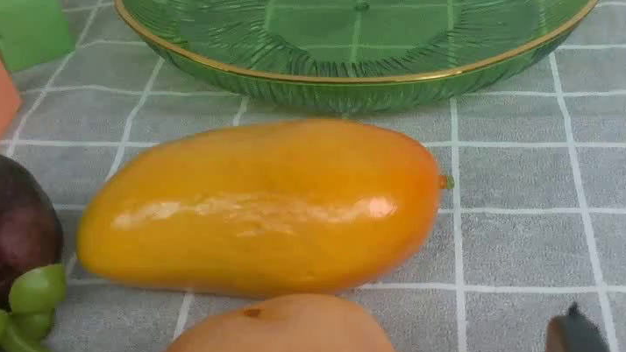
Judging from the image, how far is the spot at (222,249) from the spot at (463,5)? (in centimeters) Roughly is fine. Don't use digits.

Twenty-three centimetres

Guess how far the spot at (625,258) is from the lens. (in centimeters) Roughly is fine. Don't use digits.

Twenty-eight centimetres

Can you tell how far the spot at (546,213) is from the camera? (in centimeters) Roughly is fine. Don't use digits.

Thirty centimetres

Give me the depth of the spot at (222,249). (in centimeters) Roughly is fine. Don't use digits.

Twenty-five centimetres

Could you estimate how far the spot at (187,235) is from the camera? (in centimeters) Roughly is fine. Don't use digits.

Twenty-five centimetres

